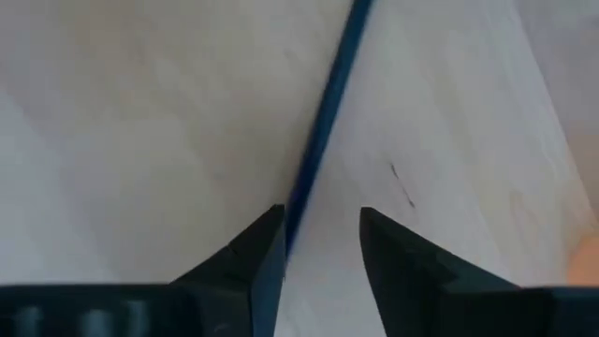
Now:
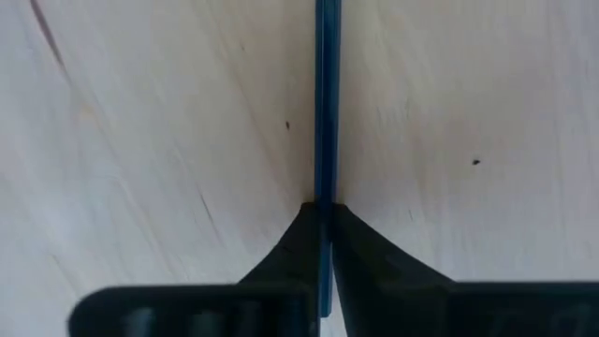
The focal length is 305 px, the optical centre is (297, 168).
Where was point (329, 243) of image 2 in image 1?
on the gripper
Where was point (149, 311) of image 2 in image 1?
on the gripper
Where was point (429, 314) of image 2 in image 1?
on the gripper
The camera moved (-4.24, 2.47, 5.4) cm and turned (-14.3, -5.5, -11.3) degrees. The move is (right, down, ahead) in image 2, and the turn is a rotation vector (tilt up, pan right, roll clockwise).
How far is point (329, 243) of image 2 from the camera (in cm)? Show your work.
Same point in image 1: it moves with the camera, so can't triangulate
Depth ≈ 9.9 cm
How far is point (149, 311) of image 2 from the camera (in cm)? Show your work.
Same point in image 1: it moves with the camera, so can't triangulate
Depth ≈ 3.5 cm
